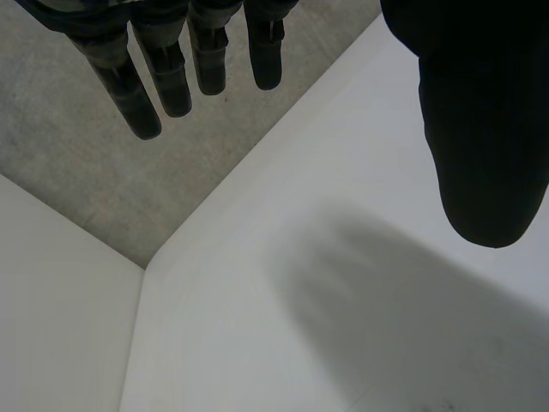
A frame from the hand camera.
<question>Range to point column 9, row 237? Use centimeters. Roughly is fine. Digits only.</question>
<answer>47</answer>
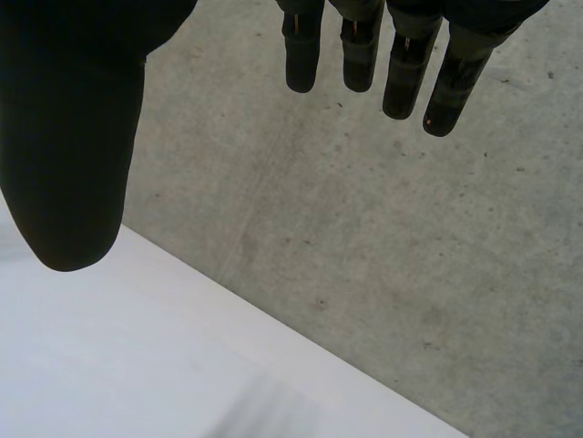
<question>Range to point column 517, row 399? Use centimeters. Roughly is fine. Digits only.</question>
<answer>60</answer>
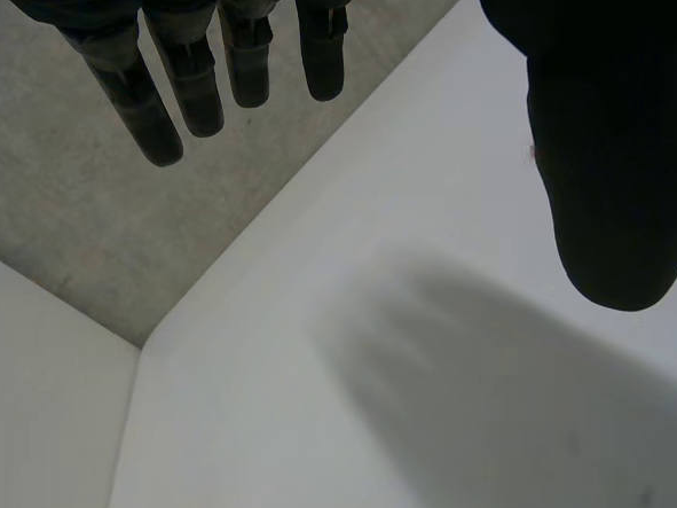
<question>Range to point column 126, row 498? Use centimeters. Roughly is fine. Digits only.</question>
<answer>37</answer>
